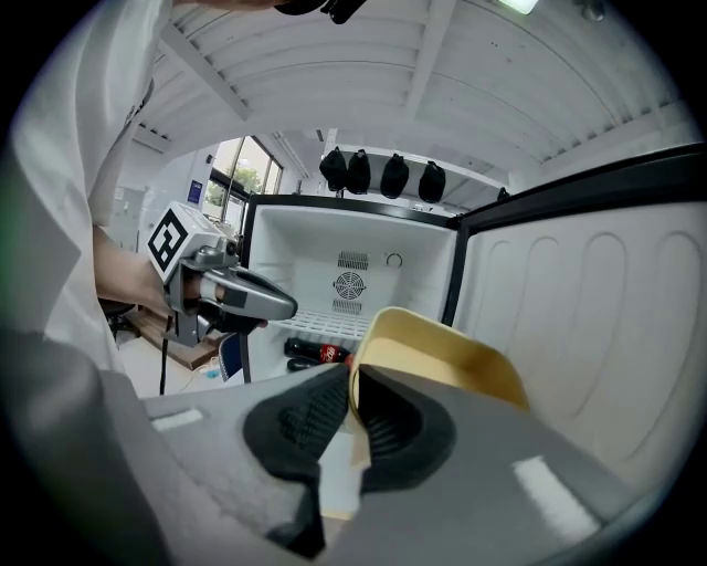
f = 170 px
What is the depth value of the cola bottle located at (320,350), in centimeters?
47.7
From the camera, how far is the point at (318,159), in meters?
5.109
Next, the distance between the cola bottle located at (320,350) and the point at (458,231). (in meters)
0.464
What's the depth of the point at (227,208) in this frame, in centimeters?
377.5
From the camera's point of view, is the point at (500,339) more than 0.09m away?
yes
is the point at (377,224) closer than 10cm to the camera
no
